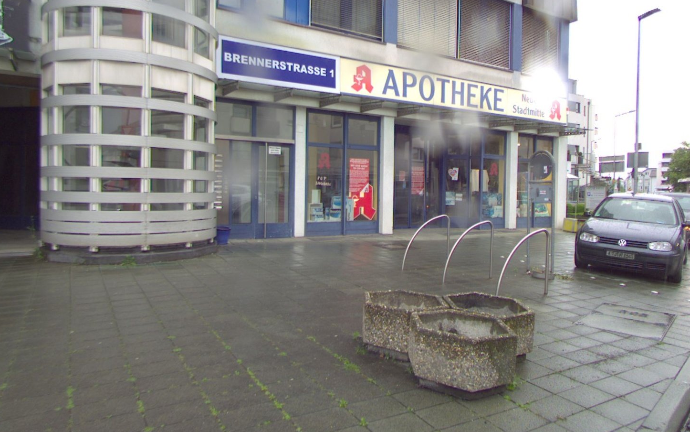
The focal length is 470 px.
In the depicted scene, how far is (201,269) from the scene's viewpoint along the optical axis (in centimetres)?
711

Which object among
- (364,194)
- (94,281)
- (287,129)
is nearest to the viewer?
(94,281)

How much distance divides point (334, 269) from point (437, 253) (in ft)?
9.60

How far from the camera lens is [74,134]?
9.00 m

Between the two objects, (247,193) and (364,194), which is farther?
(364,194)

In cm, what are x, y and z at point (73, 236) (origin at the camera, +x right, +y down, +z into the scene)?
(-418, 30, 741)

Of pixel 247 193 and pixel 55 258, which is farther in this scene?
pixel 247 193

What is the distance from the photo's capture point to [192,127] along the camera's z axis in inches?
317

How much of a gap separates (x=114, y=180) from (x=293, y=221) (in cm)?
421

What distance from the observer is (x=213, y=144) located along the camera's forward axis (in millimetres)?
10272

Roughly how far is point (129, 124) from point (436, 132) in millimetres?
9527

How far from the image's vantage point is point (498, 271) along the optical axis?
7.89 meters

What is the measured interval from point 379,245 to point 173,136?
15.6 ft

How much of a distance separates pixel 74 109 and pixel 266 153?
3.80 meters

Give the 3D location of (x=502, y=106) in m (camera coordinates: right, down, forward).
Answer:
(4.86, -3.24, 14.33)

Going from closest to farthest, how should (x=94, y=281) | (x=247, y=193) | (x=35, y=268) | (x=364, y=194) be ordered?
(x=94, y=281)
(x=35, y=268)
(x=247, y=193)
(x=364, y=194)

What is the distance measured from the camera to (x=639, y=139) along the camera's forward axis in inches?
724

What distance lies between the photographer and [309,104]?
11.2 meters

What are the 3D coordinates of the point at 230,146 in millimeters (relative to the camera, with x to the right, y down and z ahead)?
(-2520, -1472, 10482)

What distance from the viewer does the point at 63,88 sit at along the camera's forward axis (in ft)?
28.5

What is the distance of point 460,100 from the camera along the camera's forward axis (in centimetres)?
1338

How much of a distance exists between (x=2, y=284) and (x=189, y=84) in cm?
388

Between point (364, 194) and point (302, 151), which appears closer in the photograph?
point (302, 151)
